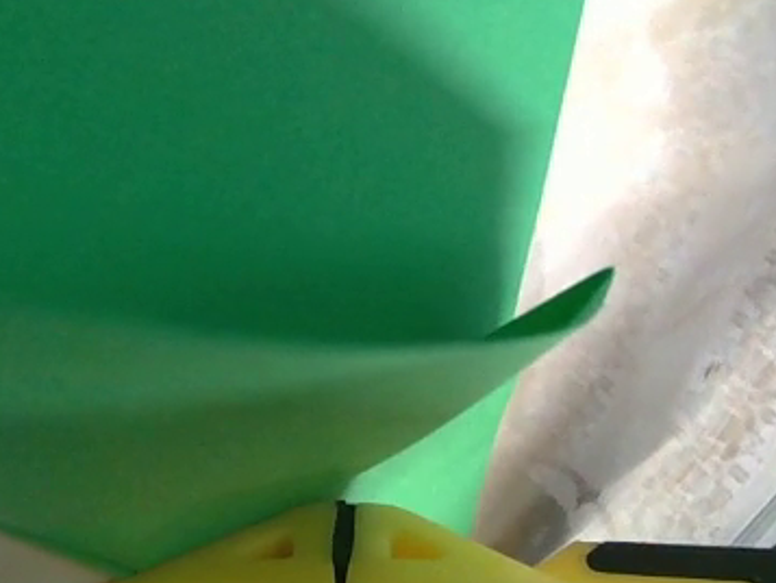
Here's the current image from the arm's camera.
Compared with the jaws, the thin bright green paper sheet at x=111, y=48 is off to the left.
